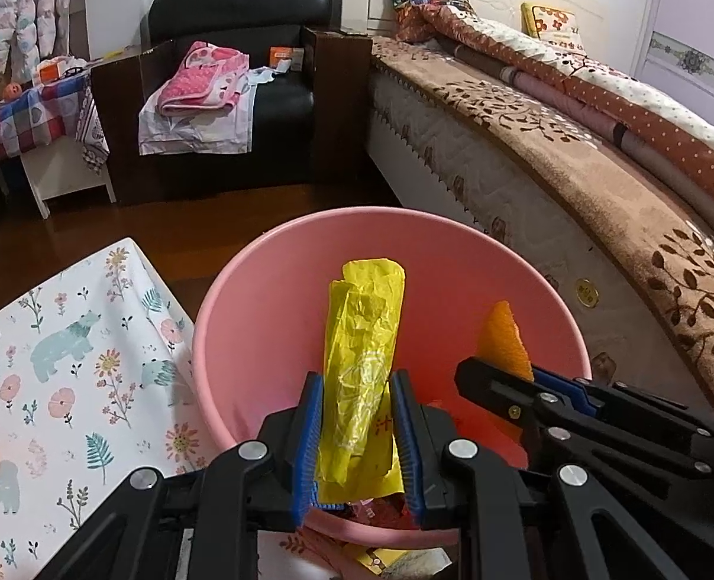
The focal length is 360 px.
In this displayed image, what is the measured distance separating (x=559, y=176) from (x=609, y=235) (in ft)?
0.413

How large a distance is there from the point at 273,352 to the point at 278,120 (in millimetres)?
972

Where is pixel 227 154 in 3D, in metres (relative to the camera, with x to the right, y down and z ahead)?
(-0.423, -0.444, 1.080)

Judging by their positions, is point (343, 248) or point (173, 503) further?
point (343, 248)

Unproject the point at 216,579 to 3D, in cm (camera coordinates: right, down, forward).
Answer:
(-2.3, 4.7, 4.2)

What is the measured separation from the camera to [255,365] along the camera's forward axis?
234mm

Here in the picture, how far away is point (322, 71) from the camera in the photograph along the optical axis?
38.24 inches

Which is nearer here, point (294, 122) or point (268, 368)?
point (268, 368)

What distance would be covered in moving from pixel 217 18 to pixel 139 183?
76.6cm

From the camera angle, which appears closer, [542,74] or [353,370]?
[353,370]

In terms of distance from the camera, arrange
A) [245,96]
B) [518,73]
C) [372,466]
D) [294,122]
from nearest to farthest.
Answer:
[372,466] → [518,73] → [245,96] → [294,122]

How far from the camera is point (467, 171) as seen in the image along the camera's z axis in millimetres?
682

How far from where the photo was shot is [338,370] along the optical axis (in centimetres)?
12.2

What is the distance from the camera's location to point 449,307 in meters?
0.291

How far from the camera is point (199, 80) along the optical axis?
0.915m

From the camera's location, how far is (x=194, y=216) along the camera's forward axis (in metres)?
1.109

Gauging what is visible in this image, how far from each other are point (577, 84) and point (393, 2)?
44.54 inches

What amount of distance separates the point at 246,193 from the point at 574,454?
50.36 inches

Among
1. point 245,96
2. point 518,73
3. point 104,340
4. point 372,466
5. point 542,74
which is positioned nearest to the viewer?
point 372,466

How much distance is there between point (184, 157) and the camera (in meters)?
1.047

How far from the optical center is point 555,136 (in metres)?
0.533

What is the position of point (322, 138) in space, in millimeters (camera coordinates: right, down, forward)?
(-114, -503, 1132)

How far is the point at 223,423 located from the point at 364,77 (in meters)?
1.148
